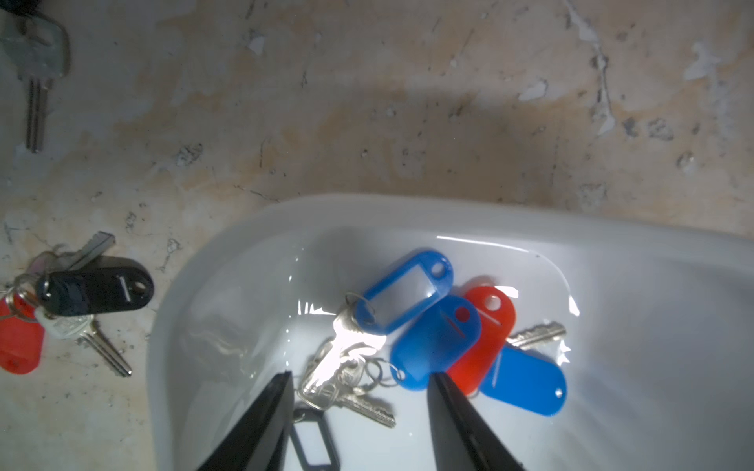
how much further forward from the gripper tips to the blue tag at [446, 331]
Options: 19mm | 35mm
19mm

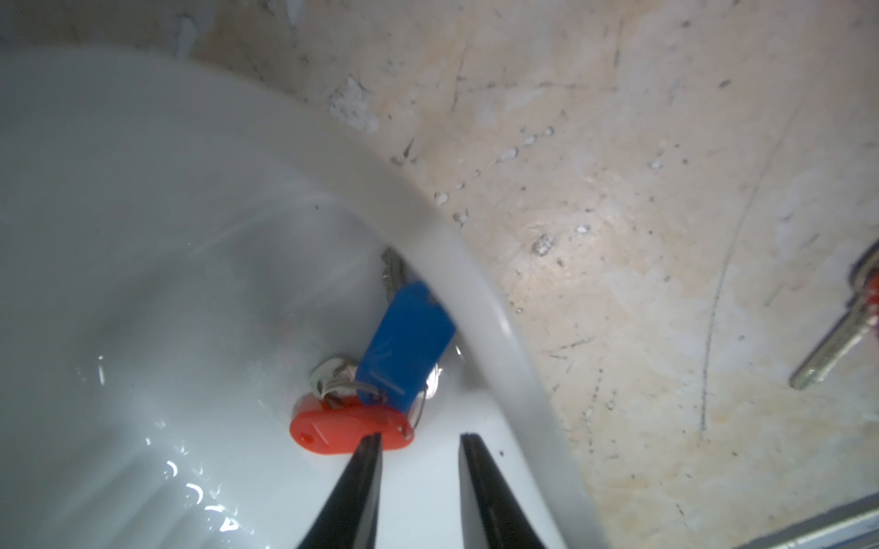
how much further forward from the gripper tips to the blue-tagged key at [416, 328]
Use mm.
20mm

